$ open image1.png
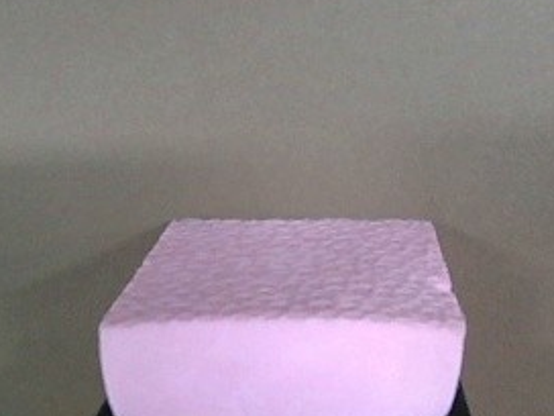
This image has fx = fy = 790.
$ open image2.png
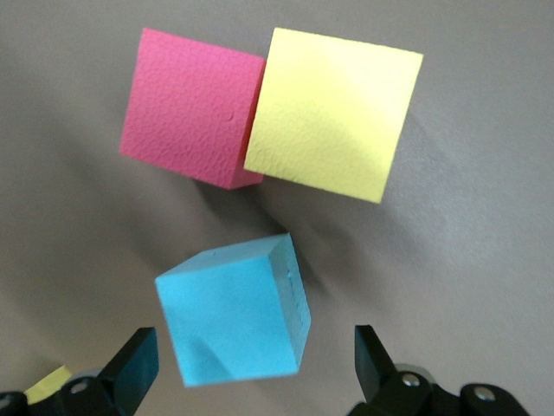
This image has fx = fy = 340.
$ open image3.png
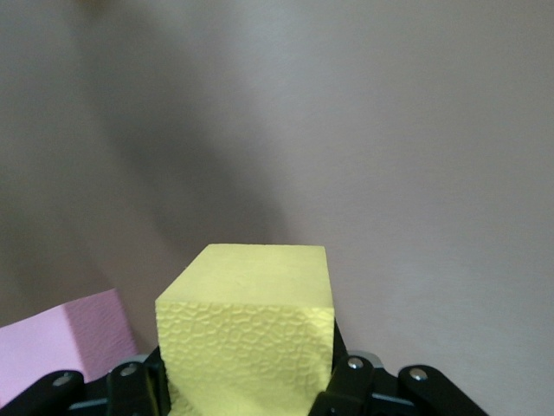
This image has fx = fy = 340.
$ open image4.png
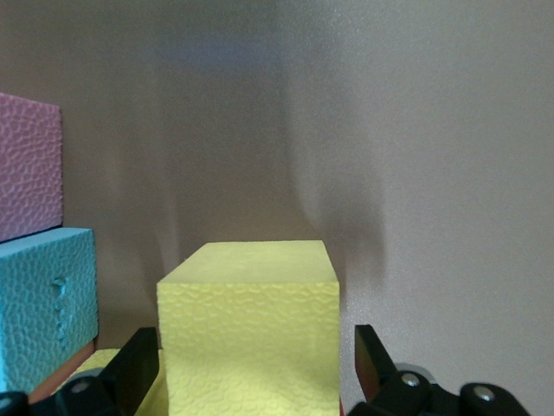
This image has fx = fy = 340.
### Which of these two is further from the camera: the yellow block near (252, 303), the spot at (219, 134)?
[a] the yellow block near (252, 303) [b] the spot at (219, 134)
[b] the spot at (219, 134)

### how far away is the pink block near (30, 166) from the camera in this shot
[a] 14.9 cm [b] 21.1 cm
[a] 14.9 cm

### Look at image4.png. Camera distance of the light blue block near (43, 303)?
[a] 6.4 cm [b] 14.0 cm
[b] 14.0 cm

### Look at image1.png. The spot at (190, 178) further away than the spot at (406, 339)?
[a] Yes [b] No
[a] Yes

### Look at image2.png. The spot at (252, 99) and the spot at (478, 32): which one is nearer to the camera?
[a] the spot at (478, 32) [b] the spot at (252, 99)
[b] the spot at (252, 99)

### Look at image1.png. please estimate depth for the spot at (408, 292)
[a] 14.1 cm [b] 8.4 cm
[a] 14.1 cm

